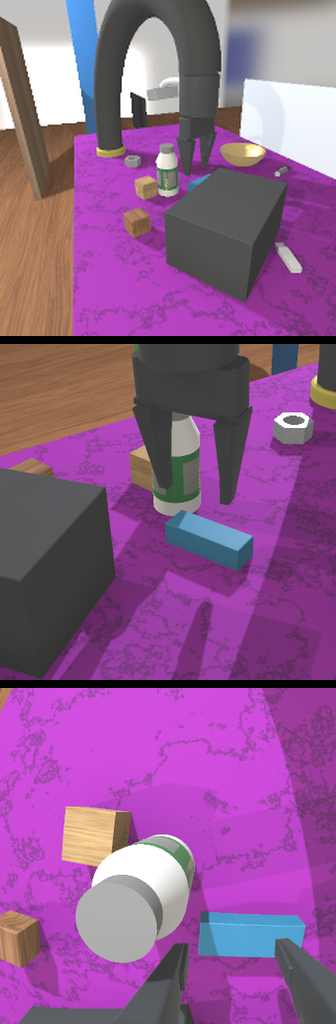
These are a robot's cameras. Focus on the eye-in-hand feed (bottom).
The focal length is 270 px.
<question>I'd like to know the distance between the spot at 237,791 and the cube seen at 93,834. I need it in cm.</question>
<answer>10.0</answer>
<question>Which of the two, the cube seen at 93,834 or the bottle seen at 136,898, is further from the camera?</question>
<answer>cube</answer>
<question>In this image, is the spot at 17,916 over 30 centimetres away from the camera?</question>
<answer>No.</answer>
<question>What distance is the spot at 87,991 from the camera at? I need it in cm.</question>
<answer>22.6</answer>
<question>Work out how far the block seen at 246,934 is from the spot at 197,808. I need it in cm.</question>
<answer>9.2</answer>
